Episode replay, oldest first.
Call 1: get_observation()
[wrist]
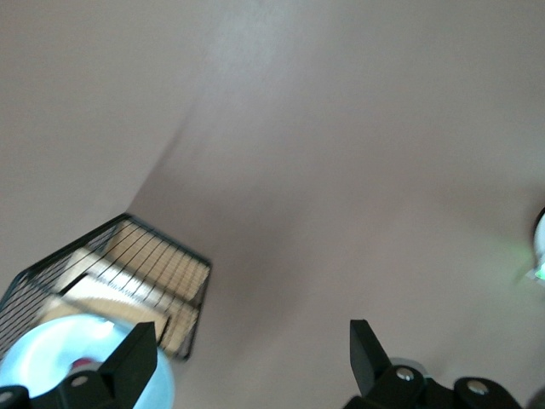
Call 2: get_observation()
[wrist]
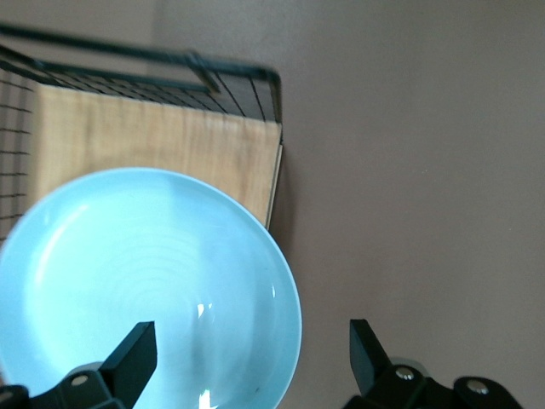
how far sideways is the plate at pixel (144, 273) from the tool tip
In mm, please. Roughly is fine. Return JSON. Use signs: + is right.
{"right_mm": -70}
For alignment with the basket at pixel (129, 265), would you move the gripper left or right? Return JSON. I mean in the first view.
{"estimate": "left"}
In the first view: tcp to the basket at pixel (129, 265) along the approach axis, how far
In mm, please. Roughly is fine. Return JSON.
{"estimate_mm": 215}
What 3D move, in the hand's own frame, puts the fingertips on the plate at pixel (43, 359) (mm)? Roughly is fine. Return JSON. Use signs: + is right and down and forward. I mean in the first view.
{"right_mm": -246, "down_mm": 134, "forward_mm": 188}
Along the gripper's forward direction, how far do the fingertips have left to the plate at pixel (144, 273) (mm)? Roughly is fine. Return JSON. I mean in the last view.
{"estimate_mm": 43}
